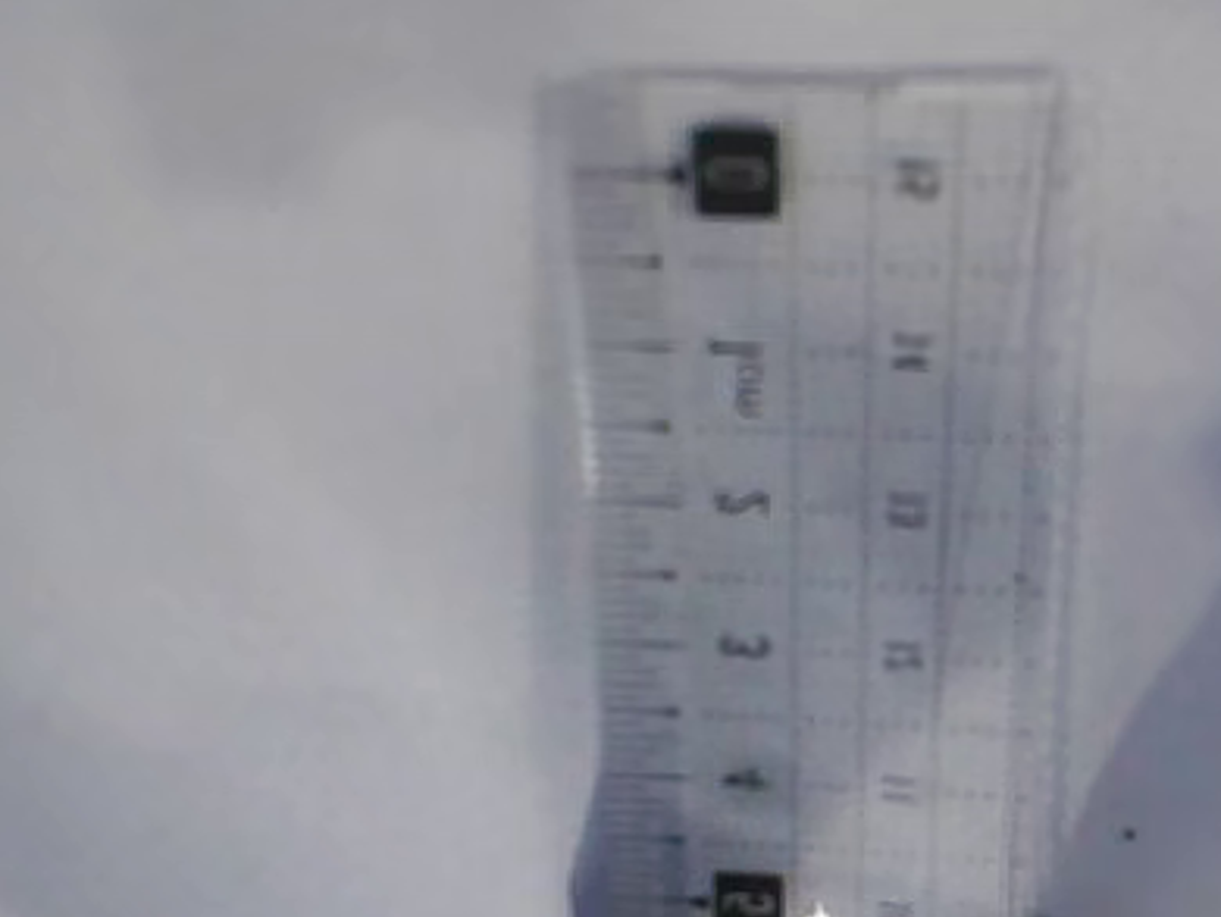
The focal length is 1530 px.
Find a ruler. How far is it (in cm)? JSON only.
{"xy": [824, 295], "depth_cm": 9.3}
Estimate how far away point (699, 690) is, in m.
0.107
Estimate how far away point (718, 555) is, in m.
0.102
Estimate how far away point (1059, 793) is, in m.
0.111
